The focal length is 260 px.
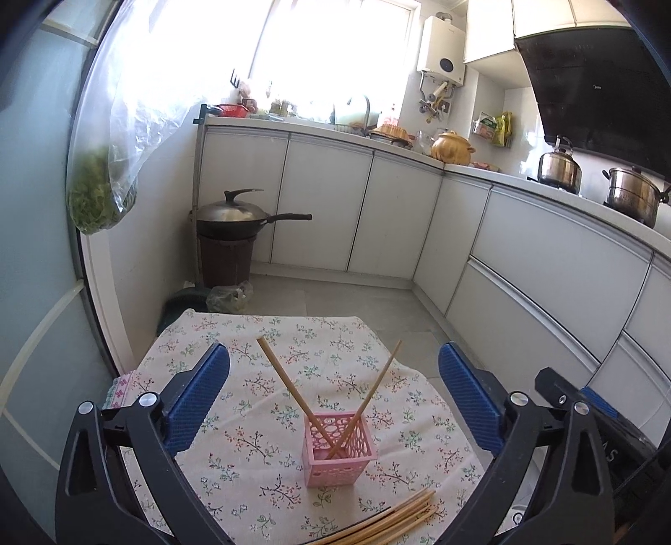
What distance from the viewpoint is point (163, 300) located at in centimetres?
82.7

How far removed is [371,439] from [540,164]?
4.010 feet

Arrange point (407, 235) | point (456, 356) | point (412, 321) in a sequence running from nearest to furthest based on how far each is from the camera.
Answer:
point (456, 356) → point (412, 321) → point (407, 235)

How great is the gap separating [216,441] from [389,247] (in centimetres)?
124.0

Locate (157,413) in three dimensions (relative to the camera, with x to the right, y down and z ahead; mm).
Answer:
(-58, 45, 60)

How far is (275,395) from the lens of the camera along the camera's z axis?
40.3cm

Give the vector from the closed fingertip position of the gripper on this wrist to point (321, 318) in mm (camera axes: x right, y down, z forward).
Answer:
(-35, 76, 509)

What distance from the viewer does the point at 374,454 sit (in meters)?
0.243

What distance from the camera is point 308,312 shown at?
3.754 ft

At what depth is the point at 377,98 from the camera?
150.3cm

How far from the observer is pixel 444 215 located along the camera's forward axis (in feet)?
3.984

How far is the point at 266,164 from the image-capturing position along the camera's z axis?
1.077 m

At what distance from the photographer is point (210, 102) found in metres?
0.900

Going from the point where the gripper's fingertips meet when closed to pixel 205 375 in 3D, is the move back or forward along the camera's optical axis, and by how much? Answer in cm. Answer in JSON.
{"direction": "back", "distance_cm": 4.4}

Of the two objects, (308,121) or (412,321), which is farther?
(308,121)

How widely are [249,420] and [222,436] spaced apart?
0.054m

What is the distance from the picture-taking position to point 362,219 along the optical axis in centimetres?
127.7

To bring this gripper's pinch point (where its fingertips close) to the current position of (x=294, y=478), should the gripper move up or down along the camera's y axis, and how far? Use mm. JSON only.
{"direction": "down", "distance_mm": 251}

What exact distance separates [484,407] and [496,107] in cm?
201.5

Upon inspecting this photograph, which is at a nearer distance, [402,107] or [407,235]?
[407,235]

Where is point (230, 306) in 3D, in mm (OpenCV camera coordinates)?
(-360, 112, 835)

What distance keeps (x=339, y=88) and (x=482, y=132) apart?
1.003 m

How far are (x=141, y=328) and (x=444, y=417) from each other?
87.5cm

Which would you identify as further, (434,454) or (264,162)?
(264,162)

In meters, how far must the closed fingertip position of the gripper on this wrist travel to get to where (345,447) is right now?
0.257

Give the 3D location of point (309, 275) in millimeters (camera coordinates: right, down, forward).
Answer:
(-138, 6, 1381)

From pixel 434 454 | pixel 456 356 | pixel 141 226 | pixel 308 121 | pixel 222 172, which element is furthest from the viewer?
pixel 308 121
